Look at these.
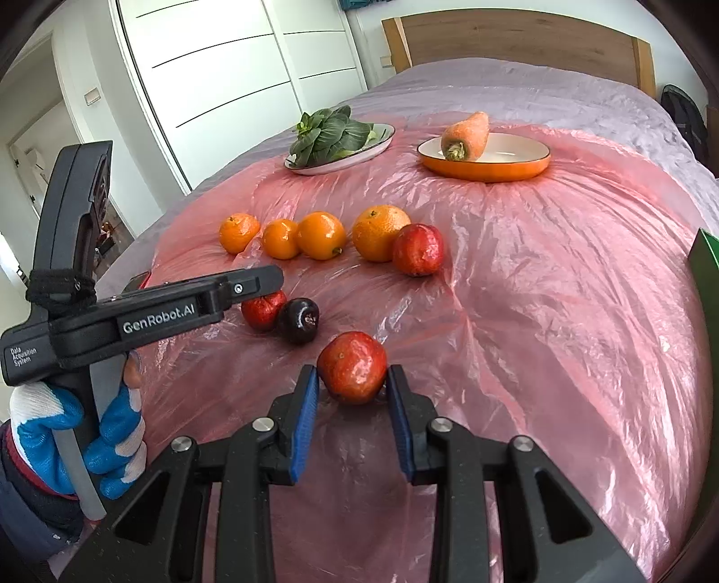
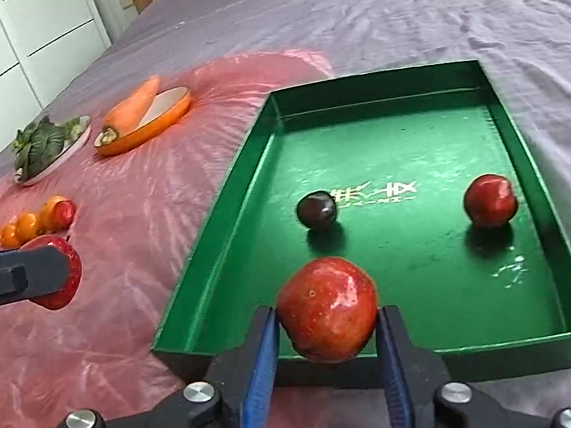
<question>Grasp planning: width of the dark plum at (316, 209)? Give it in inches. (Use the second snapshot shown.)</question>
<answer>Roughly 1.1 in.</answer>
